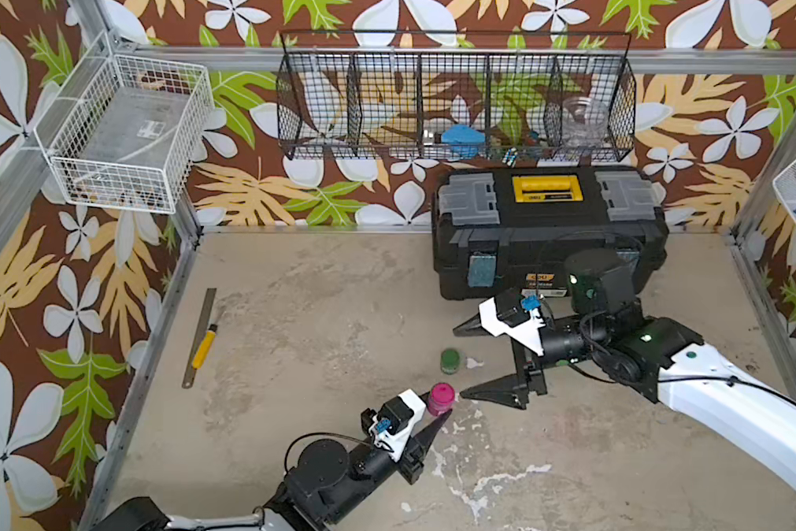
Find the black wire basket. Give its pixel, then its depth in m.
(423, 96), 0.991 m
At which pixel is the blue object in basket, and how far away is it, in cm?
(467, 141), 95.9 cm
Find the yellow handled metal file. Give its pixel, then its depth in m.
(208, 333), 1.056 m
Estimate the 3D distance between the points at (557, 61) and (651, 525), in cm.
73.2
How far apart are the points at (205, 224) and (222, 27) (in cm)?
46.9
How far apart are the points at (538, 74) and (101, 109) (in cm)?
69.1
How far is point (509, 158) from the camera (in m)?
0.958
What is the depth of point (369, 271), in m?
1.171
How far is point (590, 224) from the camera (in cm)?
99.6
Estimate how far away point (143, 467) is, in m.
0.915
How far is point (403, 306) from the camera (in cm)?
111.1
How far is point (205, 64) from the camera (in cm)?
93.1
